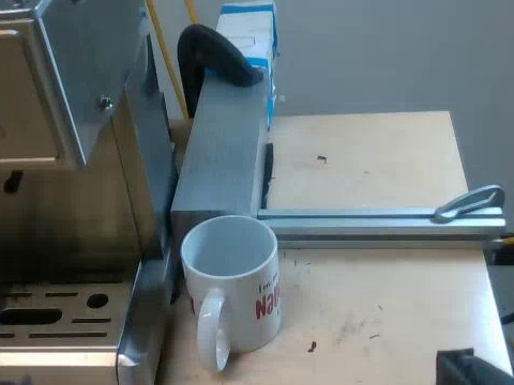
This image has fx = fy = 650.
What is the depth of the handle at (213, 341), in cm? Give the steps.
Real size ≈ 6.6 cm
Opposite edges: (210, 290), (215, 371)
Apparent size = √((215 − 210)² + (371 − 290)²) = 81 px
Distance = focal length × real size / apparent size = 650 × 6.6 / 81 = 53.0 cm
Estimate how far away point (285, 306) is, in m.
0.62
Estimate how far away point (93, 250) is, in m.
0.61
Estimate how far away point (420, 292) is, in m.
0.61
